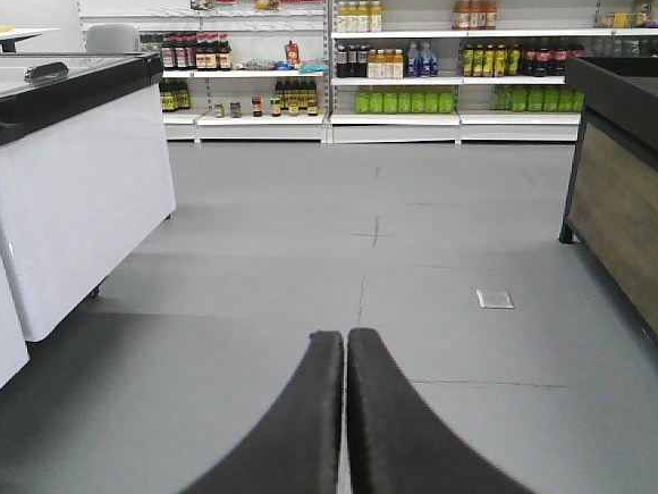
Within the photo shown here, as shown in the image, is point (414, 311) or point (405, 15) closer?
point (414, 311)

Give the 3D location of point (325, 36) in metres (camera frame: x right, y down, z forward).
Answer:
(-0.031, -1.532, 4.062)

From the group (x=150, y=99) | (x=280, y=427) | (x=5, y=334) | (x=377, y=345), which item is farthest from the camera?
(x=150, y=99)

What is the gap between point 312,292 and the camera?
206.8 centimetres

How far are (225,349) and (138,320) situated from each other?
0.364 meters

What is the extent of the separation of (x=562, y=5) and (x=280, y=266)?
9.688ft

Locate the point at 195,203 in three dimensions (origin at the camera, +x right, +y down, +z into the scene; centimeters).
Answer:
(-69.4, -22.5, 293.3)

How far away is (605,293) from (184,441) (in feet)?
4.941

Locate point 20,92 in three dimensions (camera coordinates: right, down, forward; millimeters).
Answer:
(-625, -315, 1154)

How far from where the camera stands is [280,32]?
13.369 feet

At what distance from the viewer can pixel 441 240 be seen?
2.460m

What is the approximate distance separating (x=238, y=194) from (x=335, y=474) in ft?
9.939

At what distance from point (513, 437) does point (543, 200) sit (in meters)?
1.757

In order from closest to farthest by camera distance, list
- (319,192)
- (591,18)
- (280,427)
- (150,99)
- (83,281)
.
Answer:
(280,427) < (83,281) < (150,99) < (319,192) < (591,18)

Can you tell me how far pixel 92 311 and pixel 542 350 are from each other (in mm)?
1501

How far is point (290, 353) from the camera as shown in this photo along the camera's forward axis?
5.694 ft

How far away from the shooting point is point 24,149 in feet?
3.803

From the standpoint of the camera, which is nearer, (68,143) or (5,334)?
(5,334)

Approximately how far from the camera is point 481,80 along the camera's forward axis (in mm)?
3781

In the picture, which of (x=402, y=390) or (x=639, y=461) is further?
(x=639, y=461)

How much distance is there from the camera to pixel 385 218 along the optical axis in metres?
2.701

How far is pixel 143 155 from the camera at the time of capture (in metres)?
1.702

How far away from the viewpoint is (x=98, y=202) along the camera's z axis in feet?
4.786
